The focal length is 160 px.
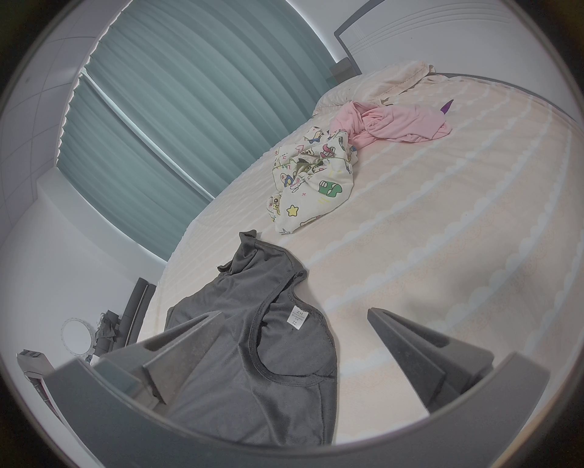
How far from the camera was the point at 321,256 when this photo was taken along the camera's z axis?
0.781ft

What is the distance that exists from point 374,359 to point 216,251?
53.5 centimetres

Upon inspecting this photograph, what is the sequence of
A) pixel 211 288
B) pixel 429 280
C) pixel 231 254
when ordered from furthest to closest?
pixel 231 254, pixel 211 288, pixel 429 280

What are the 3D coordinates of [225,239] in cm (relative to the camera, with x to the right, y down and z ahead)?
(-23.1, 1.7, 53.2)

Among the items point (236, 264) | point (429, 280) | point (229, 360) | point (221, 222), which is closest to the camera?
point (429, 280)

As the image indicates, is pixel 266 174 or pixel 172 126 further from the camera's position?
pixel 172 126

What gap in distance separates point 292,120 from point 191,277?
1.459 meters

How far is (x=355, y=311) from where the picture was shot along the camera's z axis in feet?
0.531

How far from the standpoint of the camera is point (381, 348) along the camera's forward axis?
0.400 feet

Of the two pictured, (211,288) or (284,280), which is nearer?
(284,280)

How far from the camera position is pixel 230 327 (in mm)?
248

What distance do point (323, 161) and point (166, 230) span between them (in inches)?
93.25

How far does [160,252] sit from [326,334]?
2.875 m

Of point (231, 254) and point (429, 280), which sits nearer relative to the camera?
point (429, 280)

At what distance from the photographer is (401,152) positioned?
259 millimetres

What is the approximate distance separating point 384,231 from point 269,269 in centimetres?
20.0

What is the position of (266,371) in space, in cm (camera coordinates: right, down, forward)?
(-3.3, 18.4, 16.9)

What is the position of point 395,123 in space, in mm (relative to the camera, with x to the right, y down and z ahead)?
(238, -252, 274)

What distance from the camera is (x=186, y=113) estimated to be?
1045 millimetres

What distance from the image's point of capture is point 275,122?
4.088 ft

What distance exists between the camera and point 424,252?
147mm

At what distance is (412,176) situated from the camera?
0.696 ft

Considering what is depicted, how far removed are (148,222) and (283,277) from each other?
8.011 ft
